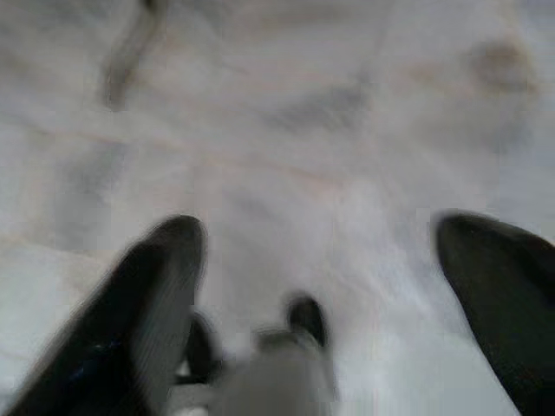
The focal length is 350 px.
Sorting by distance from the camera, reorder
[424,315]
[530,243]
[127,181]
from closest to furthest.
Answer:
[530,243] → [424,315] → [127,181]

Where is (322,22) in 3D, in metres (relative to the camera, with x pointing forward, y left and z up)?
(0.780, -0.102, 0.413)

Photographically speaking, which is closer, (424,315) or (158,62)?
(424,315)

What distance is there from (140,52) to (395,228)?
699mm

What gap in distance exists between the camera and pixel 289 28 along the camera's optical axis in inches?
31.14

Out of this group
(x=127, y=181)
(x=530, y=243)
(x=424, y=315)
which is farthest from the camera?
(x=127, y=181)

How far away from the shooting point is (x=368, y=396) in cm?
57.3

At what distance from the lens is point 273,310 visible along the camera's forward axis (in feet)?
2.034

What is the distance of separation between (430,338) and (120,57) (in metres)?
0.885

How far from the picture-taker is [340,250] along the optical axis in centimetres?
61.6

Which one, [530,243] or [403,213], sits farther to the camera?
[403,213]

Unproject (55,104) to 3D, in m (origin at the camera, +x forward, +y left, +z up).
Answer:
(0.840, 0.540, 0.245)

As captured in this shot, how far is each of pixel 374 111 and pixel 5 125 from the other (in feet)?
2.898

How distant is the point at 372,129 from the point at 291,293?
336mm

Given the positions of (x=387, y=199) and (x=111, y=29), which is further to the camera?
(x=111, y=29)

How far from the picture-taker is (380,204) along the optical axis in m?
0.616

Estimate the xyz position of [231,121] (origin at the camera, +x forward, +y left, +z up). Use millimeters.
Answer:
(754, 99, 181)

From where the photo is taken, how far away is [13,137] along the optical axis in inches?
33.50

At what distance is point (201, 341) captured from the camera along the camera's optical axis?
624 millimetres

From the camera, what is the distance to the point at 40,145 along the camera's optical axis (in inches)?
32.84

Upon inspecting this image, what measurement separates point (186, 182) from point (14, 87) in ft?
1.805

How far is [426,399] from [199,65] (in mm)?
798

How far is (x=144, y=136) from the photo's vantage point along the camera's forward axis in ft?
2.572
